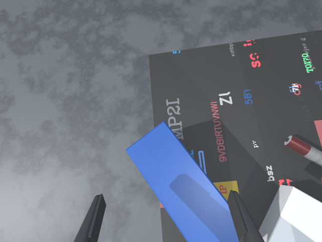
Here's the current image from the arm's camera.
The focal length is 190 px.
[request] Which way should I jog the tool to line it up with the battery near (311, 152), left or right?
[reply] Right.
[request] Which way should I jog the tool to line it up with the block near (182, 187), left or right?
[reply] Right.
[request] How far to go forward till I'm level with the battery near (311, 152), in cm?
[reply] 7.1 cm.
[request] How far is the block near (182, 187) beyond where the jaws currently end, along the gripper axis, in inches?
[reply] 1.1 in.
